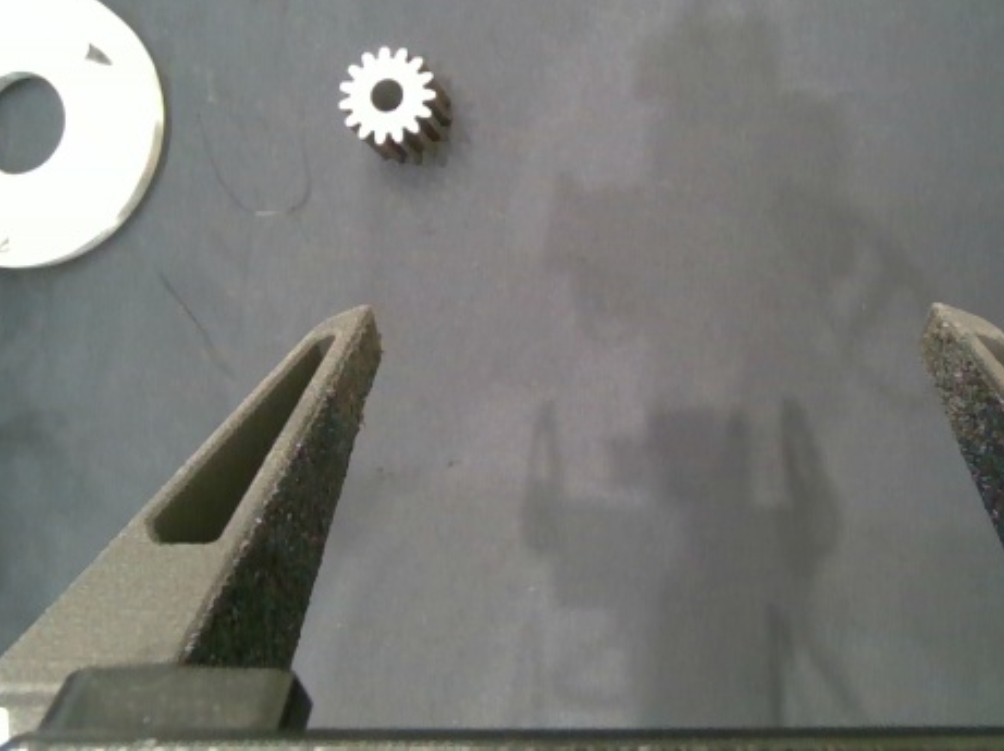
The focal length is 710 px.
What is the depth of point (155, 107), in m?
0.332
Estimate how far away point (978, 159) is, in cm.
29.6
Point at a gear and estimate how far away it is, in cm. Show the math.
Pixel: (393, 105)
Endpoints: (362, 137), (428, 71)
Apparent size = sqrt((428 - 362)^2 + (137 - 71)^2) = 93 px
Actual size: about 3.9 cm
Depth = focal length * actual size / apparent size = 710 * 3.9 / 93 = 29.8 cm
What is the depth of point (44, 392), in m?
0.335
